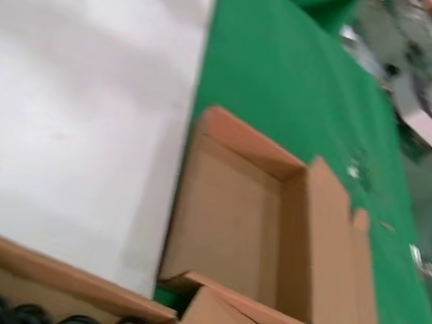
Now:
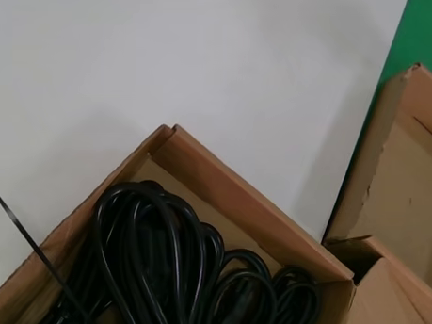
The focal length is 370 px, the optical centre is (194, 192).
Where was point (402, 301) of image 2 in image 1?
[233, 315]
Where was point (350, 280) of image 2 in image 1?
[174, 318]
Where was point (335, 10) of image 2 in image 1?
[138, 64]
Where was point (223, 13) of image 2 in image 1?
[21, 88]
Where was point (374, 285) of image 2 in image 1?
[200, 313]
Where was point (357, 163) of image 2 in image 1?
[177, 201]
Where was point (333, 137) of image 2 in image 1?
[153, 183]
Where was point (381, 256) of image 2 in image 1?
[202, 285]
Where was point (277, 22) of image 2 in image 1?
[80, 86]
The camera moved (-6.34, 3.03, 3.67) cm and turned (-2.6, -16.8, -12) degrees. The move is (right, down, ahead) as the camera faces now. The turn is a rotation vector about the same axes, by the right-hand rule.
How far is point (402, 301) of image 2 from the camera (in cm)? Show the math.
Match in image 1: (233, 315)
Lens distortion: small
Corrected for the turn = (233, 315) rotated by (2.6, 16.8, 12) degrees = (320, 322)
Parallax in x = 320 − 402 = -82 px
Pixels from centre = 320 − 194 = 126 px
Depth = (focal length × move right − pixels from centre × move ahead) ÷ parallax = (370 × (-6.34) − 126 × 3.67) ÷ (-82) = (-2345.8 − 462.42) ÷ (-82) = -2808.22 ÷ (-82) = 34.2 cm
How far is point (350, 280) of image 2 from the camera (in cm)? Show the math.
Match in image 1: (174, 318)
Lens distortion: small
Corrected for the turn = (174, 318) rotated by (2.6, 16.8, 12) degrees = (258, 306)
Parallax in x = 258 − 350 = -92 px
Pixels from centre = 258 − 194 = 64 px
Depth = (focal length × move right − pixels from centre × move ahead) ÷ parallax = (370 × (-6.34) − 64 × 3.67) ÷ (-92) = (-2345.8 − 234.88) ÷ (-92) = -2580.68 ÷ (-92) = 28.1 cm
